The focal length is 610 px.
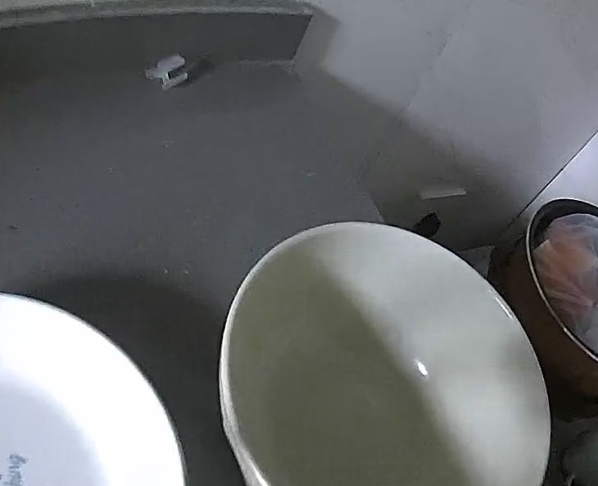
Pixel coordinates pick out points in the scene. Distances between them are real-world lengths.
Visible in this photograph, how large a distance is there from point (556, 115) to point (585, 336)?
0.297 metres

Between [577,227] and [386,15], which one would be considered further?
[577,227]

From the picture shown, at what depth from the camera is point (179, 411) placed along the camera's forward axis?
0.924 ft

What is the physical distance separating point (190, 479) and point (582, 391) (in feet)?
1.713

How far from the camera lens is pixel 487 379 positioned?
283 mm

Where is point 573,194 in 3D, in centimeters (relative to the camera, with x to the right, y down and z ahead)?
(42.4, -8.8, 87.9)

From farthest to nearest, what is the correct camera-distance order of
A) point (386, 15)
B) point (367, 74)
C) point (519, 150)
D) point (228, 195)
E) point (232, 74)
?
point (519, 150), point (367, 74), point (386, 15), point (232, 74), point (228, 195)

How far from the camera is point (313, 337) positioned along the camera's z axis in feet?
1.019

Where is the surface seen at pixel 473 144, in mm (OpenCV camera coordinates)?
(213, -124, 724)

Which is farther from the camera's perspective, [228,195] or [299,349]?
[228,195]

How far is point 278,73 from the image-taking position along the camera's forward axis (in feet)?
1.492

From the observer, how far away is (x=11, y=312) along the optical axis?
0.805ft

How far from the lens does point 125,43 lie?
38.4 cm

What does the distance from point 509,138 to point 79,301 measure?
61.1 centimetres

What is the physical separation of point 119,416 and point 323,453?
10.7cm

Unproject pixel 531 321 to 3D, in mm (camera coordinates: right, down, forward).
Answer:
(253, 76, 627)

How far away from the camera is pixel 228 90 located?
424 millimetres

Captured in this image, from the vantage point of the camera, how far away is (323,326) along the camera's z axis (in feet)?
1.012

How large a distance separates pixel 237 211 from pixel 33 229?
0.391 feet

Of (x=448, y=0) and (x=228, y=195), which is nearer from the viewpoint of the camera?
(x=228, y=195)

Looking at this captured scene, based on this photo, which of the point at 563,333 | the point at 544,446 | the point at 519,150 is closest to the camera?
the point at 544,446

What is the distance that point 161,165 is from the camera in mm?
365

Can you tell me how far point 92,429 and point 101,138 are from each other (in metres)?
0.189
